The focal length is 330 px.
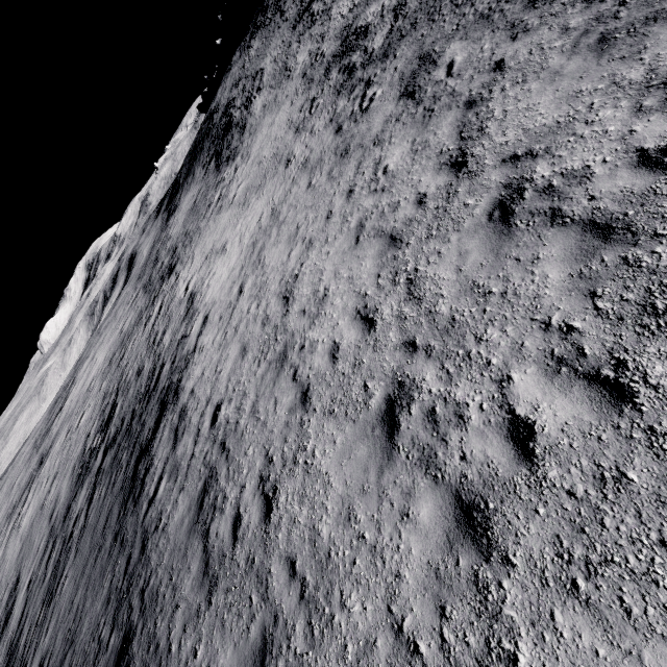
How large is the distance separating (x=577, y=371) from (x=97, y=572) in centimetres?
1544

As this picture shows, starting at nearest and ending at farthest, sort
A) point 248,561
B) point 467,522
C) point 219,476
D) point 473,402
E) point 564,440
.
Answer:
point 564,440
point 467,522
point 473,402
point 248,561
point 219,476

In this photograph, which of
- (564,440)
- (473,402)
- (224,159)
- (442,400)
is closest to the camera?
(564,440)

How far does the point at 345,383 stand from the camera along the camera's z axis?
6.60 meters

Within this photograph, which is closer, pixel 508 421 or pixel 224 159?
pixel 508 421

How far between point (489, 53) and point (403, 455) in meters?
10.6

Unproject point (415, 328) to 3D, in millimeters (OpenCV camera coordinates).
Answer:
(1468, -84, 5984)

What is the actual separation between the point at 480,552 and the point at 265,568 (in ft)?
12.7

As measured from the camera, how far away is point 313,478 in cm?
597

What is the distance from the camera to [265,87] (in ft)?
117

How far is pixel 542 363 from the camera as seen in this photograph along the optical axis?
4.20 m

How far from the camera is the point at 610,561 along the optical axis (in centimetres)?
298

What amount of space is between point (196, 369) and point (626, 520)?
12798 mm

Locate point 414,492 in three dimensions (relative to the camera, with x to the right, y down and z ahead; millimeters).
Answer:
(1101, 2167, 4547)

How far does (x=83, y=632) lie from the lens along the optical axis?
405 inches

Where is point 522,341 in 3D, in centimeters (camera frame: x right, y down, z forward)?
(255, 11, 450)

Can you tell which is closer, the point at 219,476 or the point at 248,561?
the point at 248,561

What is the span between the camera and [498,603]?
11.1 ft

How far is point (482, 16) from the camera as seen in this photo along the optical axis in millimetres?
10305

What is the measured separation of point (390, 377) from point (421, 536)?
2.42m

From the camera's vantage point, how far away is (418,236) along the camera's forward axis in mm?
7227

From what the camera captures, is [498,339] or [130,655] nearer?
[498,339]

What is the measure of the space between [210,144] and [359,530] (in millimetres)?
55726
